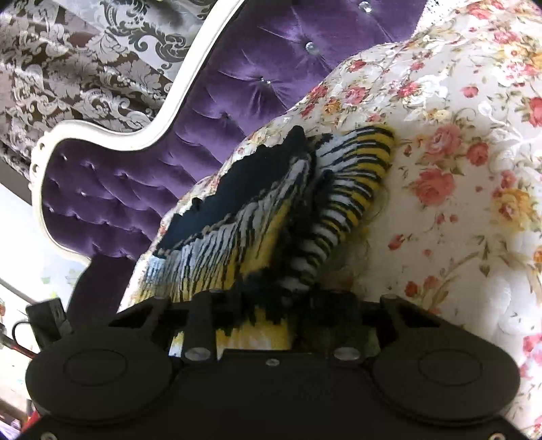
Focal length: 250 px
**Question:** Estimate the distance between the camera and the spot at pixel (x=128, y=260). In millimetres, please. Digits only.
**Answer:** 683

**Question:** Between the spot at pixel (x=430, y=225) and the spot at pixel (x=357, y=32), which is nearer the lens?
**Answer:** spot at pixel (x=430, y=225)

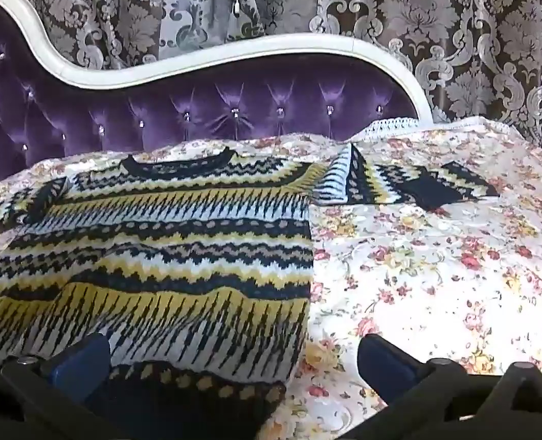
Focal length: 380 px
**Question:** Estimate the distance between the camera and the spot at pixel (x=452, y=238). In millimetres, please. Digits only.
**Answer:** 379

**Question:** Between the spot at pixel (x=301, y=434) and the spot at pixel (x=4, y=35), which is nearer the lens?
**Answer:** spot at pixel (x=301, y=434)

